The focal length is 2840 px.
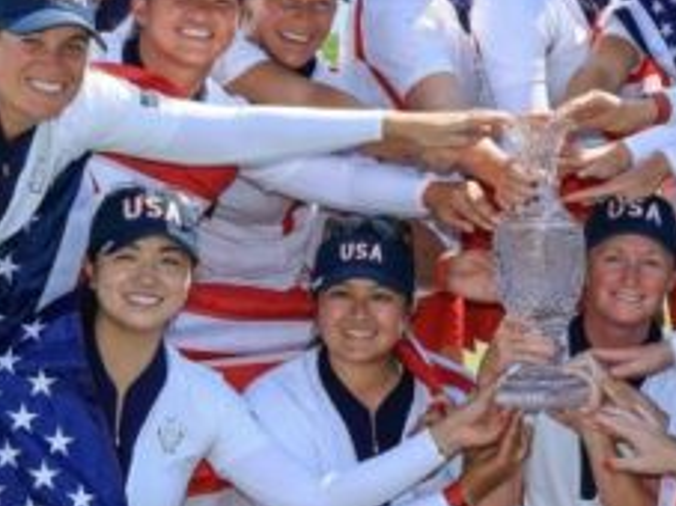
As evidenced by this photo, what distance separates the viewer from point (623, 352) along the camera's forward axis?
6.32 m

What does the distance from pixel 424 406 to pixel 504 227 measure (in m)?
0.47

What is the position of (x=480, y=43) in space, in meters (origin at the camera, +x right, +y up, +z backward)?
(0.36, 0.53, -7.23)

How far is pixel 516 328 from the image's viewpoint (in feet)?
20.2

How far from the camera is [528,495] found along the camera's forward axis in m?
6.51

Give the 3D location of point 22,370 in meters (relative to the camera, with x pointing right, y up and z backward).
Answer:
(-0.68, -0.25, -6.19)

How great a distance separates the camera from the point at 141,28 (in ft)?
22.2

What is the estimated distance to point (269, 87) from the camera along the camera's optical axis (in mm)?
7129

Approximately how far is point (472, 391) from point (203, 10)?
108 cm

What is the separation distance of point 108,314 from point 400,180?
0.96 metres

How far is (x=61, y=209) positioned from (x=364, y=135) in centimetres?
75

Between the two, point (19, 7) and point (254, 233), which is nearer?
point (19, 7)

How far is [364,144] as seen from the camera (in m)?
6.74

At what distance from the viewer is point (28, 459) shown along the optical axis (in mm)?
6127

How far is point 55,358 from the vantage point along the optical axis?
621cm

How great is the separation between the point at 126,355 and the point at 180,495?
33 centimetres

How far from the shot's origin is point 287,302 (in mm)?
7053

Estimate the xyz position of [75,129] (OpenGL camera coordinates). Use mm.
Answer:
(-557, 263, -6124)

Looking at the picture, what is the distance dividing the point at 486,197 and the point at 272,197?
1.85 feet
